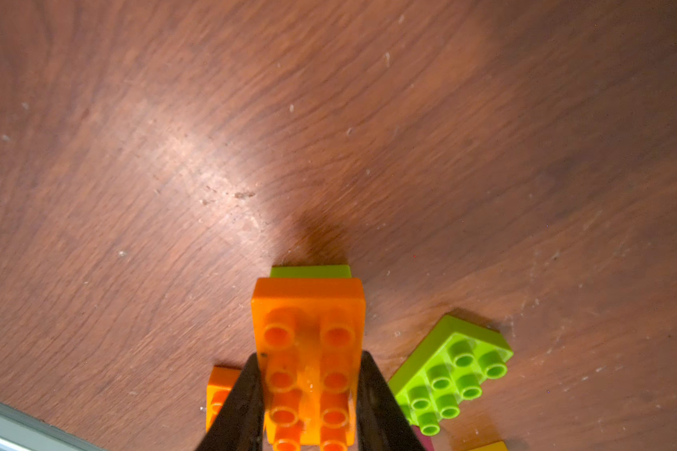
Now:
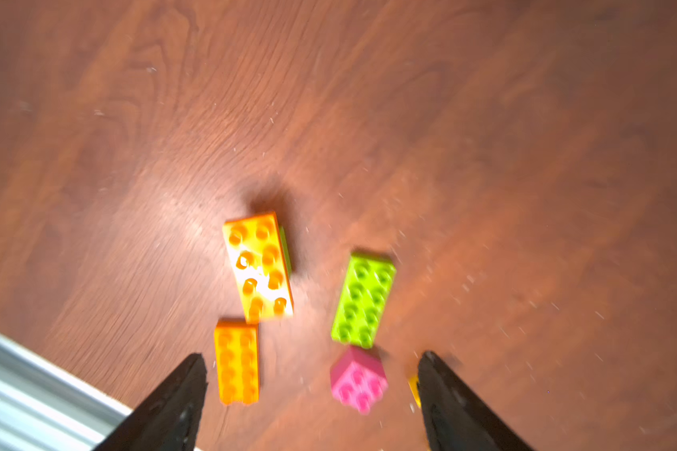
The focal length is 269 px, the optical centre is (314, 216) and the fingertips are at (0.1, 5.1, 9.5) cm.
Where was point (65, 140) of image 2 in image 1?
out of view
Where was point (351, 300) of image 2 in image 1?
[427, 383]
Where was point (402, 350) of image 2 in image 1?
[462, 425]
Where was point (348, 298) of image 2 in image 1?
[423, 379]
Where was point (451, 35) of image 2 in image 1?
out of view
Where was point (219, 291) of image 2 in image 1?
[222, 330]
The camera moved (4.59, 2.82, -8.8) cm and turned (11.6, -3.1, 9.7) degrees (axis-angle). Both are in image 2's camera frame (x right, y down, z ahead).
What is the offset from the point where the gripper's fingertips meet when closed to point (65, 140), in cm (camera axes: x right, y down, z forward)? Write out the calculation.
Same point in image 1: out of view, so can't triangulate
Estimated depth ~ 17.4 cm
Right of the camera ~ -16.1 cm
Down from the camera ~ -4.6 cm
From the fingertips = (right, down, depth) - fingertips = (-16.1, -4.6, 17.4) - (0.1, 5.1, 9.5) = (-16.2, -9.7, 7.9) cm
Between the fingers? no
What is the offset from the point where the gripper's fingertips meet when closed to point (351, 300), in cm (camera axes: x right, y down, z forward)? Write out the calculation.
Same point in image 1: (427, 383)
Lens distortion: small
Without the rotation = (427, 383) rotated by (-11.6, 3.1, -9.7) degrees = (502, 448)
Parallax in x = 502 - 351 = 151 px
Pixels from centre = 502 - 314 = 188 px
Depth = (focal length * move right - pixels from centre * move ahead) / parallax = (269 * 4.59 - 188 * (-8.8)) / 151 = (1234.71 - (-1654.4)) / 151 = 2889.11 / 151 = 19.1 cm
Right of the camera ~ 2.6 cm
Down from the camera ~ 5.6 cm
From the fingertips = (right, down, depth) - fingertips = (2.6, 5.6, 19.1) - (0.1, 5.1, 9.5) = (2.5, 0.5, 9.6) cm
Between the fingers? no
